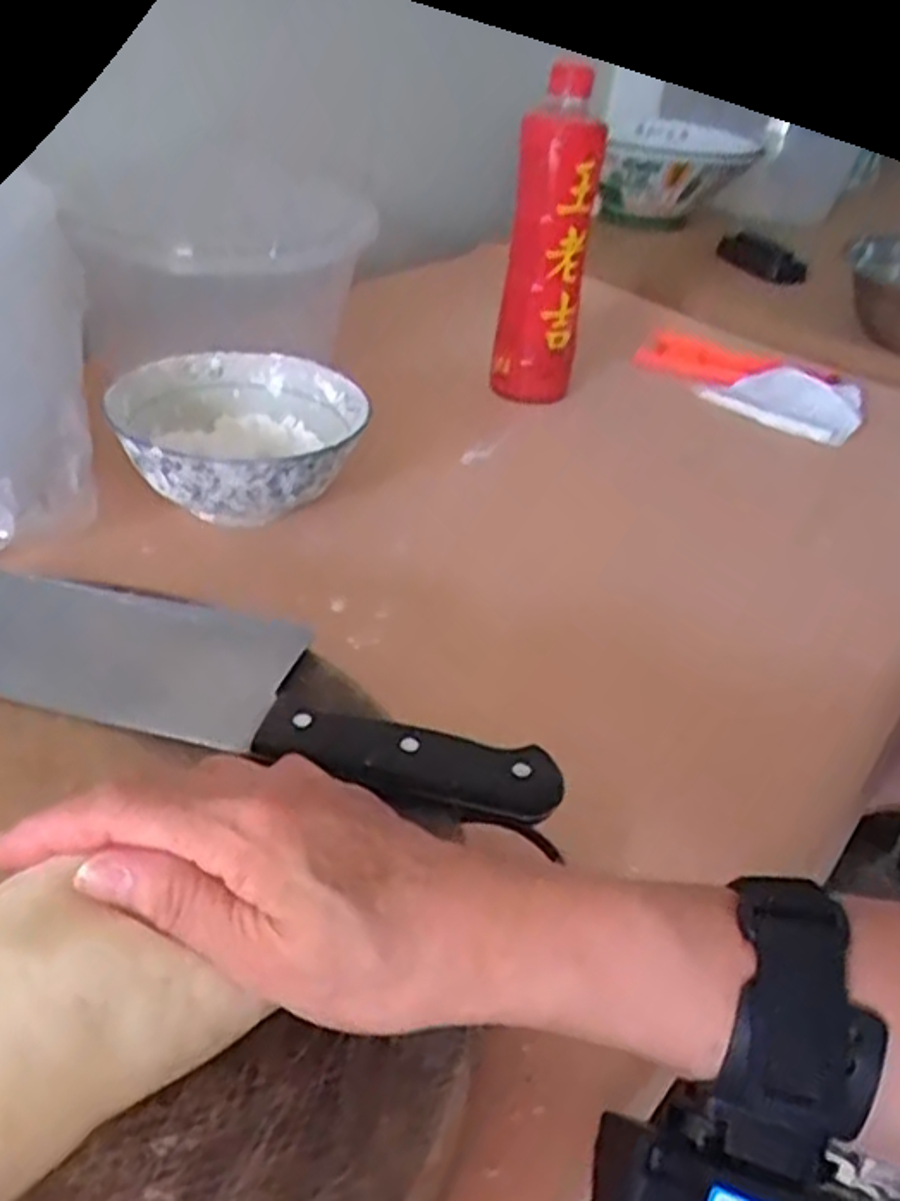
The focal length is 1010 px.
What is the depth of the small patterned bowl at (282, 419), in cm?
60.4
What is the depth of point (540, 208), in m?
0.707
